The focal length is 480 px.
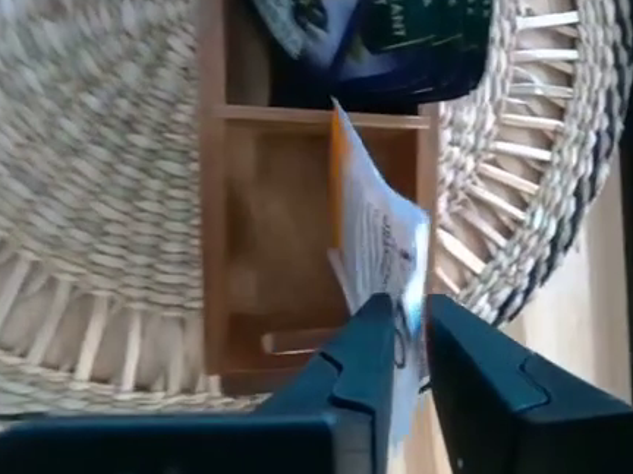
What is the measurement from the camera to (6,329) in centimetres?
19.0

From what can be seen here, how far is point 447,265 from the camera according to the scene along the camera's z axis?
0.22m

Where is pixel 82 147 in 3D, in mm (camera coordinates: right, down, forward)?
(-86, -33, 186)

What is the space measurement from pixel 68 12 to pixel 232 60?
0.07 meters

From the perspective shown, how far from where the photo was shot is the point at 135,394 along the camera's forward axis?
20.1 centimetres

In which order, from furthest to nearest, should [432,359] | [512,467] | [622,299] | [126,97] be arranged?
[622,299] → [126,97] → [432,359] → [512,467]

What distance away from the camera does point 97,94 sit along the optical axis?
0.18 metres

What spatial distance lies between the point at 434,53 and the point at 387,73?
0.61 inches

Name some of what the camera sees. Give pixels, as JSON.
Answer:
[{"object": "white-and-orange tea sachet", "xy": [377, 237]}]

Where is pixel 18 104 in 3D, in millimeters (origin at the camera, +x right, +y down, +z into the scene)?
(-105, -47, 181)

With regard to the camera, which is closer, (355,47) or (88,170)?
(355,47)

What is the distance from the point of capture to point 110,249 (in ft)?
0.63

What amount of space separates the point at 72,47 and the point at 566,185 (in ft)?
0.72

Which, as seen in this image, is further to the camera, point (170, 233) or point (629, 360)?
point (629, 360)

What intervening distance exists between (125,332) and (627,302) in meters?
0.25

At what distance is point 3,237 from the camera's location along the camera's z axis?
0.19 metres

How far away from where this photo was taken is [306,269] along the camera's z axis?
0.597 ft

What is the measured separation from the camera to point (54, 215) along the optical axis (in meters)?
0.19
